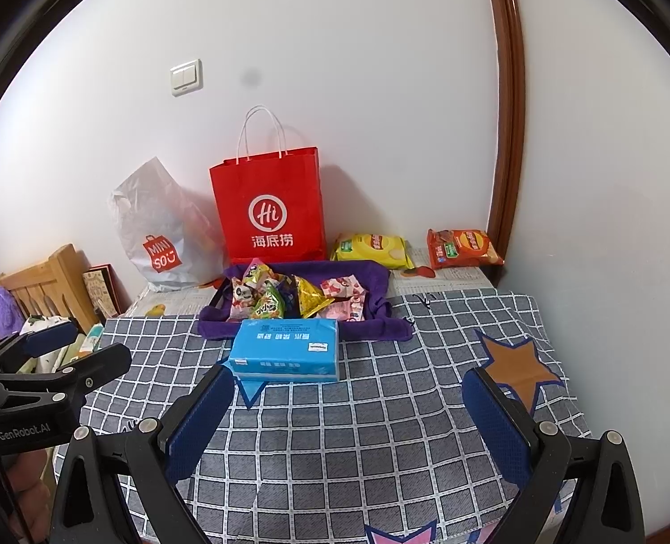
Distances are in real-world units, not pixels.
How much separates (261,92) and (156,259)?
46.4cm

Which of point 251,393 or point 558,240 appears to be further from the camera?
point 558,240

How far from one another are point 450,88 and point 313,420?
0.740 metres

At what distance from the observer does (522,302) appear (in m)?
0.499

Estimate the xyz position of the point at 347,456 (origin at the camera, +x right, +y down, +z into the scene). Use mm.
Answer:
(12, 219, 274)

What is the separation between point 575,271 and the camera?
0.390m

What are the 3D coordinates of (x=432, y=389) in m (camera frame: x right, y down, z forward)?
(0.139, 0.167, 0.350)

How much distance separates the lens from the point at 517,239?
60.8cm

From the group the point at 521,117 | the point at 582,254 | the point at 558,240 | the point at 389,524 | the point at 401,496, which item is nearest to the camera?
the point at 389,524

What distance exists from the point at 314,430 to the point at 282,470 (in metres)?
0.071

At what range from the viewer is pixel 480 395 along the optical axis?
3.38 inches

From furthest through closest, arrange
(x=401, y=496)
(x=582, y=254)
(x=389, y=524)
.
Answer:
(x=582, y=254)
(x=401, y=496)
(x=389, y=524)

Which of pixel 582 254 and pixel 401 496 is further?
pixel 582 254

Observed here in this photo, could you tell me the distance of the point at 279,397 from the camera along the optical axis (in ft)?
1.182

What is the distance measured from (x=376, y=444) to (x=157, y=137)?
2.707 ft

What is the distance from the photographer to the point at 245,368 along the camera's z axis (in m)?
0.367

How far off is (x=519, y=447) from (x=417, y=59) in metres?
0.715

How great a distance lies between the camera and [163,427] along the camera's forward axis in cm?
6.2

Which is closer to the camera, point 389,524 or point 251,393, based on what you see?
point 389,524

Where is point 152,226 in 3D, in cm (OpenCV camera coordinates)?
(-40.2, -10.6, 50.2)

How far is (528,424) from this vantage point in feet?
0.195

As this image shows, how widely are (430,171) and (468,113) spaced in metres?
0.193

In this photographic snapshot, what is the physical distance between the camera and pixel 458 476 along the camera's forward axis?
23.2 cm
